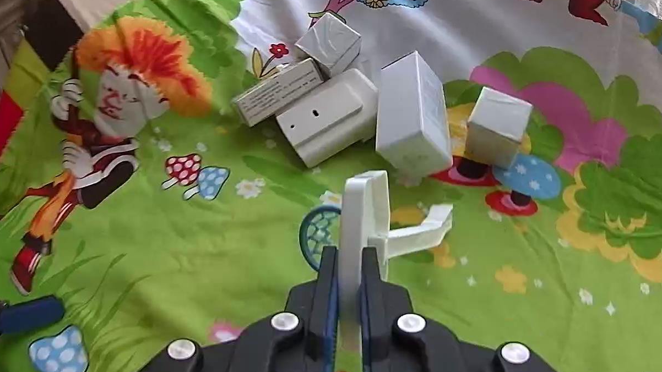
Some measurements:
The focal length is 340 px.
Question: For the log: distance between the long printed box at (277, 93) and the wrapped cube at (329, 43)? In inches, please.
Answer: 2.4 in.

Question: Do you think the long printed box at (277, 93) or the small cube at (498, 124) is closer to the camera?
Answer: The small cube.

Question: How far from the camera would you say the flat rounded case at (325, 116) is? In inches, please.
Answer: 10.1 in.

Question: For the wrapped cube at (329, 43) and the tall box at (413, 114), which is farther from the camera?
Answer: The wrapped cube.

